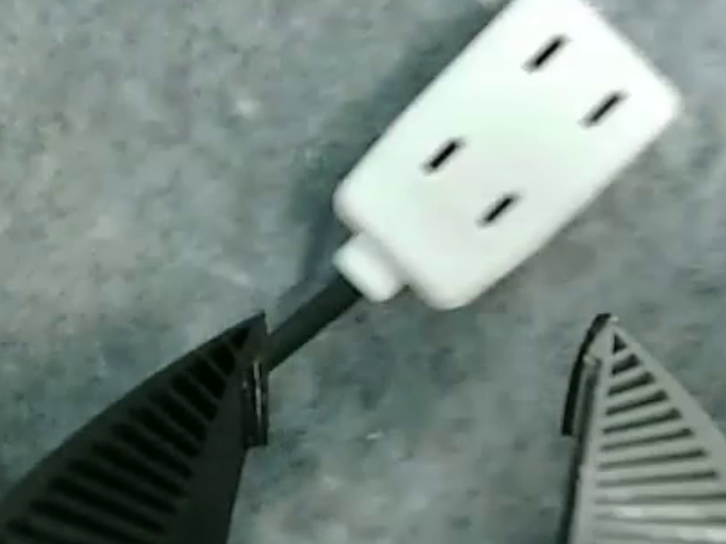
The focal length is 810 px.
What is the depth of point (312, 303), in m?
0.148
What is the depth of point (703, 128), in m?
0.138
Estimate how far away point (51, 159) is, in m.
0.152
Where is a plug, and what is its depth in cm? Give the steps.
Position in the image: (550, 101)
Endpoints: (361, 291), (617, 35)
Size in the image = √((617 − 361)² + (291 − 35)²) = 362 px
Physical size ≈ 5.5 cm
Depth = focal length × physical size ÷ size in the image = 810 × 5.5 ÷ 362 = 12.3 cm
